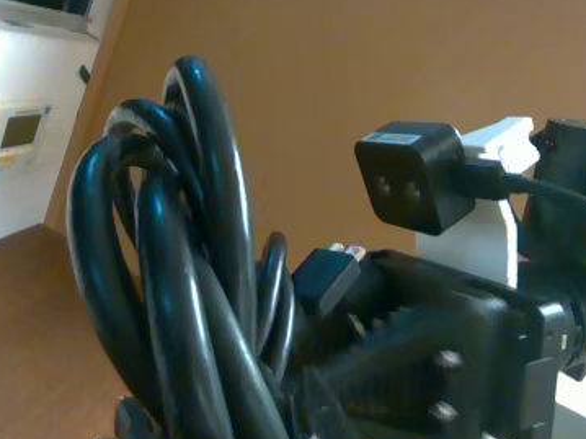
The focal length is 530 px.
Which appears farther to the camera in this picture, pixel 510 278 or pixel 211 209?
pixel 510 278

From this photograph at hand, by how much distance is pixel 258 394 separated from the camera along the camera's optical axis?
0.245ft

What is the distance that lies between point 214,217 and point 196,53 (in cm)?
87.3

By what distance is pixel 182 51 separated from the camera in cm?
90.0

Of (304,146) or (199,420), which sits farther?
(304,146)

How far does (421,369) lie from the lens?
0.666ft

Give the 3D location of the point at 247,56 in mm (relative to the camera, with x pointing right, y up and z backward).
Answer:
(-78, 274, -880)

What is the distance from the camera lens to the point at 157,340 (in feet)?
0.24

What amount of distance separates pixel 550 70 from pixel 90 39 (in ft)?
2.44

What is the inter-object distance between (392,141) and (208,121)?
0.466 feet

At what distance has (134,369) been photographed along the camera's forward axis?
0.08 meters

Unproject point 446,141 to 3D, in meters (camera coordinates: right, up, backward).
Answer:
(0.060, 0.031, -0.211)

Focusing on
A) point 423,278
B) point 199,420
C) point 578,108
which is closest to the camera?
point 199,420

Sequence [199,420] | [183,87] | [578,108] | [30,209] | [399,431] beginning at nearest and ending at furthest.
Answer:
[199,420]
[183,87]
[399,431]
[578,108]
[30,209]

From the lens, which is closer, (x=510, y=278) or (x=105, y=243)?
(x=105, y=243)

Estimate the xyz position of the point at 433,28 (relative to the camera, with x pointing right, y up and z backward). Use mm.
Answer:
(214, 293, -813)

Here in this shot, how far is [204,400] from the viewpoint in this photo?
0.07 metres

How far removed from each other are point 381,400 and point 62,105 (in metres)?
0.85

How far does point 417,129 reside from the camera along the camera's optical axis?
0.740 ft

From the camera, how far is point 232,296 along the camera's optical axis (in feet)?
0.28

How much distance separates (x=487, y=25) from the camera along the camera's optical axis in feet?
2.61

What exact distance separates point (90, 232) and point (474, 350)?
15.9 cm
